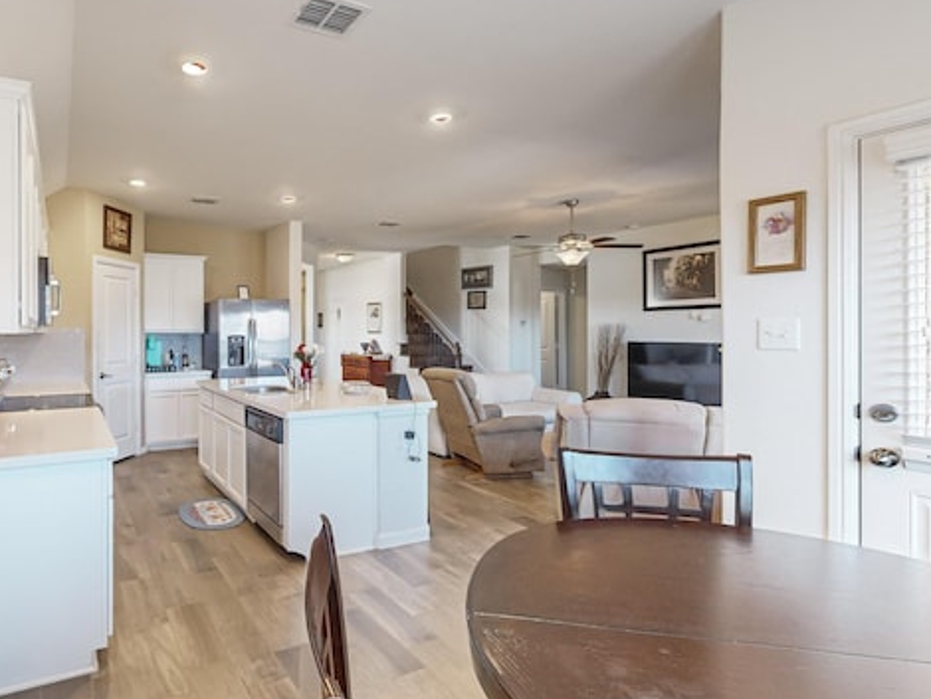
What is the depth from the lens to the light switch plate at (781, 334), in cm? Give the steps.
Opposite edges: (756, 334), (800, 334)
True size parallel to the image plane ≈ 16.7 cm
Size in pixels = 800 − 756 = 44 px
Focal length ≈ 590 px
Distance = focal length × true size ÷ size in pixels = 590 × 16.7 ÷ 44 = 223.9 cm
